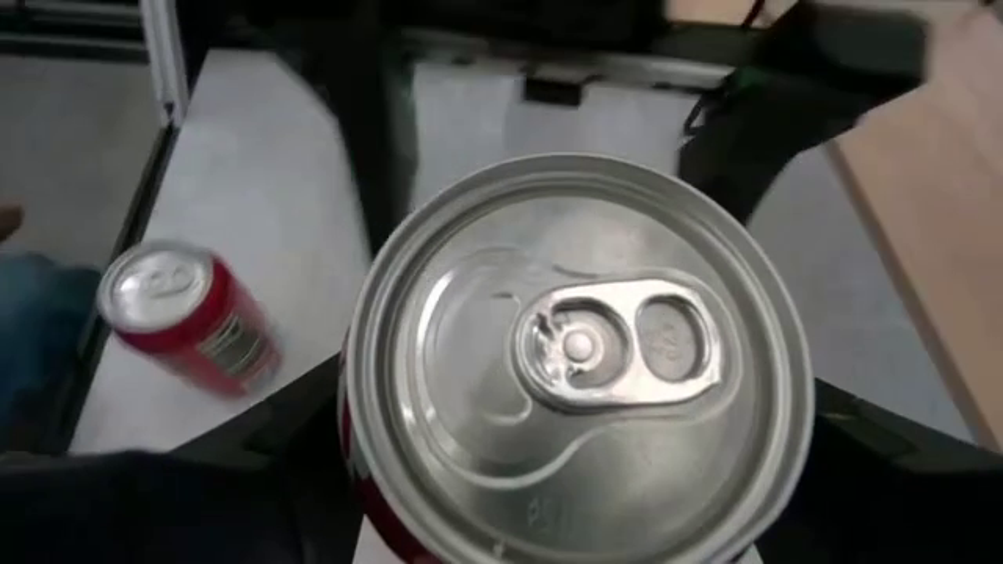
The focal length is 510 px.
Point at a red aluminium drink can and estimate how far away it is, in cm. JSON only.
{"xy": [179, 310], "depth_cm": 26.5}
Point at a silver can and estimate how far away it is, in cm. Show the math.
Location: (580, 408)
Edge pixels: (345, 358), (807, 358)
Span in pixels = 807 - 345 = 462 px
True span ≈ 5.8 cm
Depth = focal length × true span / span in pixels = 510 × 5.8 / 462 = 6.4 cm
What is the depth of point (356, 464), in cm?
6.3
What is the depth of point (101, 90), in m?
0.486
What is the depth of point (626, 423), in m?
0.061
